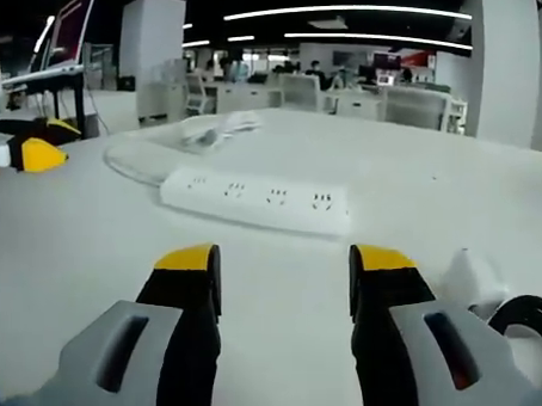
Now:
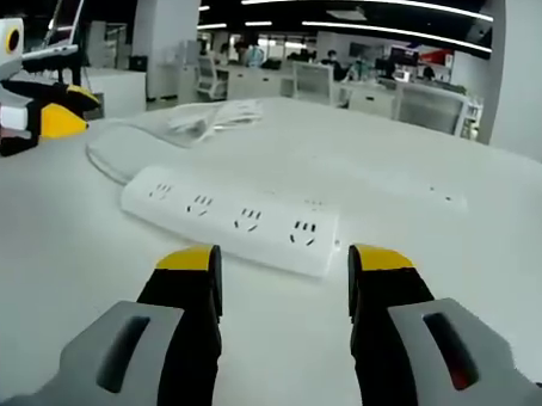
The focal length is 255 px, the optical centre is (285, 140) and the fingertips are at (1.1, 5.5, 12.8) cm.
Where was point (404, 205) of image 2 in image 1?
[401, 187]
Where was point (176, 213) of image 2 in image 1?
[215, 198]
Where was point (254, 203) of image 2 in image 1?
[279, 185]
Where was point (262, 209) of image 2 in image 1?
[286, 189]
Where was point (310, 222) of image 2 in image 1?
[326, 194]
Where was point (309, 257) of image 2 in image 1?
[327, 220]
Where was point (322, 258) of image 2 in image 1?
[338, 220]
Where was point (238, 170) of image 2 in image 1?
[252, 167]
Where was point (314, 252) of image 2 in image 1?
[331, 215]
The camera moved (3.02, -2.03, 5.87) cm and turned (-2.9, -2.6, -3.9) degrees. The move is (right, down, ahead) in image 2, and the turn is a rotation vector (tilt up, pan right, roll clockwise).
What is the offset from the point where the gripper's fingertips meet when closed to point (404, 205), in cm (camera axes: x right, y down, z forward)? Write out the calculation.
In image 1: (401, 187)
Lens distortion: too large to triangulate
Depth: about 28.7 cm
Right of the camera: about 14.9 cm
Down from the camera: about 8.3 cm
Offset = (right, down, depth) - fingertips = (14.9, 8.3, 28.7) - (1.1, 5.5, 12.8) = (13.8, 2.8, 15.9) cm
If I closed now, would that point be between the fingertips? no
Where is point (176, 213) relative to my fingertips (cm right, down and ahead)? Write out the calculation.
In image 1: (215, 198)
Lens distortion: too large to triangulate
Depth: about 20.2 cm
Right of the camera: about -9.6 cm
Down from the camera: about 6.4 cm
Offset = (right, down, depth) - fingertips = (-9.6, 6.4, 20.2) - (1.1, 5.5, 12.8) = (-10.7, 0.9, 7.4) cm
If I closed now, would that point be between the fingertips? no
